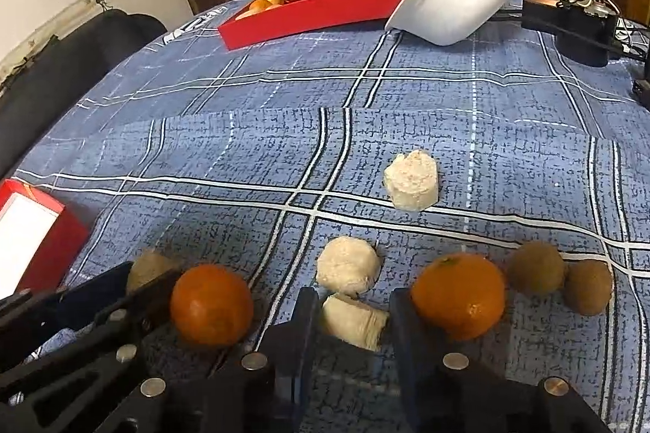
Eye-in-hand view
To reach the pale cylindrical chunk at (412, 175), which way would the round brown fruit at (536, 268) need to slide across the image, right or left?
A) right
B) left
B) left
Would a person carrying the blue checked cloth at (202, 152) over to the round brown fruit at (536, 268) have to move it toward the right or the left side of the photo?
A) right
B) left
A) right
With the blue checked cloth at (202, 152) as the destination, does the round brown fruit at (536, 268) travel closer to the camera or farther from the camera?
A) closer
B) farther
B) farther
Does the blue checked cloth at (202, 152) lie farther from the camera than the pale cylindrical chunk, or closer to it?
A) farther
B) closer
A) farther
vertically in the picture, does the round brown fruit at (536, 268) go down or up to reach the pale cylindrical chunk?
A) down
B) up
B) up
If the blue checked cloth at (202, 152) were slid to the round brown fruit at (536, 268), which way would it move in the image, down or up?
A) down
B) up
A) down
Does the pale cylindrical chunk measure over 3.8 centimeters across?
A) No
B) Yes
A) No
